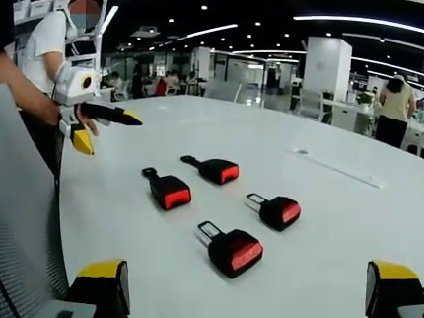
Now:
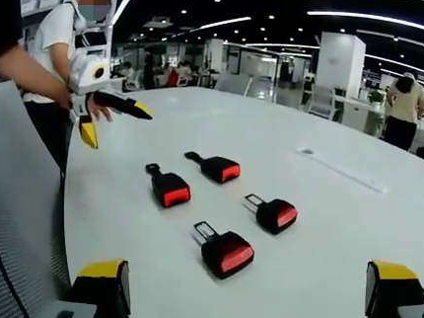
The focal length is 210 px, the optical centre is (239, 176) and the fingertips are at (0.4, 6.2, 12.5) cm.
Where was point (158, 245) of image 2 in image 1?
[161, 247]
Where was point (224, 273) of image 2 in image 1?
[235, 272]
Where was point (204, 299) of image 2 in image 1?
[211, 299]
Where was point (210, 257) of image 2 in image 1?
[218, 256]
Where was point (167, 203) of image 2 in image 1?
[167, 206]
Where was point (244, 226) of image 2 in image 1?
[248, 224]
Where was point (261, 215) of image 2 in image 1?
[265, 213]
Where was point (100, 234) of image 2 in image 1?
[98, 239]
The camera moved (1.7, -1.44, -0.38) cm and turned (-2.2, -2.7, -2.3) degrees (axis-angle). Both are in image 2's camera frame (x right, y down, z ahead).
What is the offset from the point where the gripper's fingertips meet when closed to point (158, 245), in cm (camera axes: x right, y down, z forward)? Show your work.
Same point in image 1: (161, 247)
Lens distortion: too large to triangulate
Depth ~ 25.3 cm
Right of the camera ~ -10.8 cm
Down from the camera ~ 9.1 cm
Offset = (right, down, depth) - fingertips = (-10.8, 9.1, 25.3) - (0.4, 6.2, 12.5) = (-11.2, 2.9, 12.8) cm
Between the fingers? no
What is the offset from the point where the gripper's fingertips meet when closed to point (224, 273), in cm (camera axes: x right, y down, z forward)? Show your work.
Same point in image 1: (235, 272)
Lens distortion: small
Without the rotation = (235, 272) rotated by (2.2, 2.7, 2.3) degrees = (241, 262)
Parallax in x = 241 - 224 = 17 px
Pixels from centre = 241 - 239 = 2 px
Depth = (focal length * move right - pixels from centre * move ahead) / parallax = (210 * 1.7 - 2 * (-0.38)) / 17 = (357 - (-0.76)) / 17 = 357.76 / 17 = 21.0 cm
Right of the camera ~ -1.6 cm
Down from the camera ~ 10.5 cm
Offset = (right, down, depth) - fingertips = (-1.6, 10.5, 21.0) - (0.4, 6.2, 12.5) = (-2.0, 4.3, 8.5) cm
Between the fingers? no
